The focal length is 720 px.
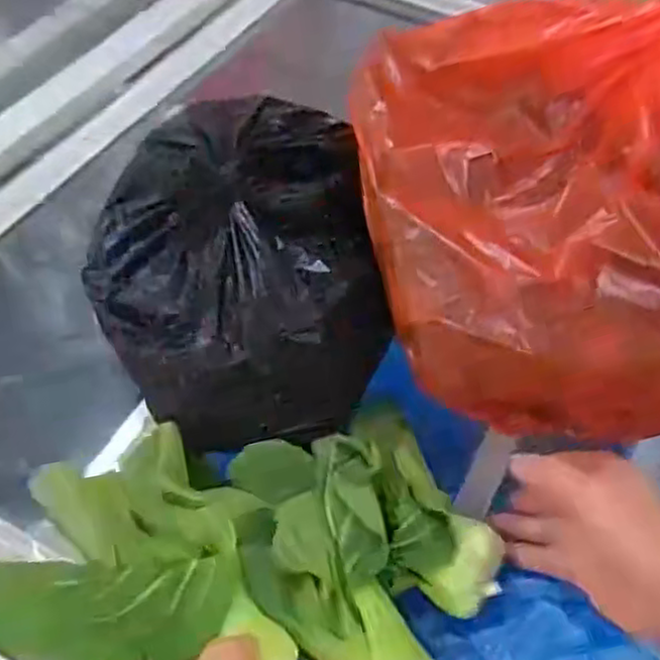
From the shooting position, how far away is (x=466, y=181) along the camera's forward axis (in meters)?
0.468

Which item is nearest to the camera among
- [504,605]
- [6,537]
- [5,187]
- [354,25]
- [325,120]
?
[504,605]

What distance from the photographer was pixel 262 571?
15.24 inches

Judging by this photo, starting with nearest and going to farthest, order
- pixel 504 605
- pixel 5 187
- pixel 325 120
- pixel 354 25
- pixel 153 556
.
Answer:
pixel 153 556
pixel 504 605
pixel 325 120
pixel 5 187
pixel 354 25

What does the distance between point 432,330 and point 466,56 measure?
7.79 inches

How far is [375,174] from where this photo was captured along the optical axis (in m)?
0.475

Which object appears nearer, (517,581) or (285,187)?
(517,581)

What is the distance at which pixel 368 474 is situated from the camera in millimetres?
411

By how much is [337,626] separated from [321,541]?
0.151ft

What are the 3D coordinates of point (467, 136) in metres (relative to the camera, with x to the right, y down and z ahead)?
(0.093, -0.130, 0.484)

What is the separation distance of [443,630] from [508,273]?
0.202 metres

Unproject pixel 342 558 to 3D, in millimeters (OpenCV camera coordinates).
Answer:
(7, 126, 390)

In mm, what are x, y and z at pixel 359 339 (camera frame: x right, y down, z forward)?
(21, 7, 486)

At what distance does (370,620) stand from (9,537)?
0.783 ft

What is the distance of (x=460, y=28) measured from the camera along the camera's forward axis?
494 mm

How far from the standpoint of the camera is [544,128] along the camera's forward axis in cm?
46.2

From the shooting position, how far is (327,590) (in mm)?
379

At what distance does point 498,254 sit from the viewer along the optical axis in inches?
16.16

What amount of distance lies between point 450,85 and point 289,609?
1.152 feet

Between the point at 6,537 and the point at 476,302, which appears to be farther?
the point at 6,537

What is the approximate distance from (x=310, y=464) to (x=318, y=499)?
21 millimetres

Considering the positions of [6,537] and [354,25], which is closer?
[6,537]

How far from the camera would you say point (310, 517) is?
1.327 ft
